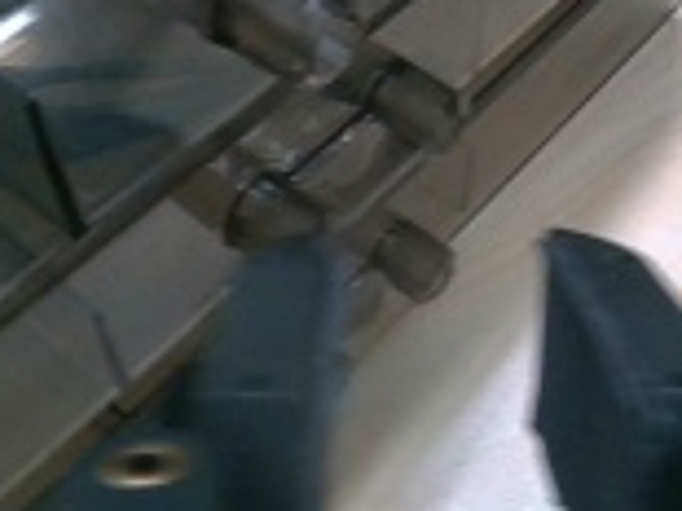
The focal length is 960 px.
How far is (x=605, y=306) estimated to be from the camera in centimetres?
8.7

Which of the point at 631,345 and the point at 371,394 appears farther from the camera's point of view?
the point at 371,394

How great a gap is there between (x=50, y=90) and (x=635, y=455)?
0.05m

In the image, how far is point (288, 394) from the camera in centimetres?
7.3

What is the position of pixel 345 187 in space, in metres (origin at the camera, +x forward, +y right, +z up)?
(0.129, 0.001, 0.009)

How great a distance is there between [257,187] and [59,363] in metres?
0.03

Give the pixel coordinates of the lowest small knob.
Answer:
[411, 257]

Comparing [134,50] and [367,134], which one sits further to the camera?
[367,134]

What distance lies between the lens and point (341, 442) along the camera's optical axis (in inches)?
6.11

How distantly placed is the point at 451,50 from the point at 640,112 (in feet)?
0.26

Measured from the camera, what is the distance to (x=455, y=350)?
0.541 feet

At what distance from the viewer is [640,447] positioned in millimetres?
73

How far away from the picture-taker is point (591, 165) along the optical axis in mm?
188

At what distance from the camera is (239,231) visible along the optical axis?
114 millimetres

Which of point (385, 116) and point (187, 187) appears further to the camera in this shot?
point (385, 116)

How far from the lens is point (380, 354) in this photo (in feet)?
0.54

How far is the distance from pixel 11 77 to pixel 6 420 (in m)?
0.04

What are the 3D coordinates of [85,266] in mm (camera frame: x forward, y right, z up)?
(94, -25, -1)
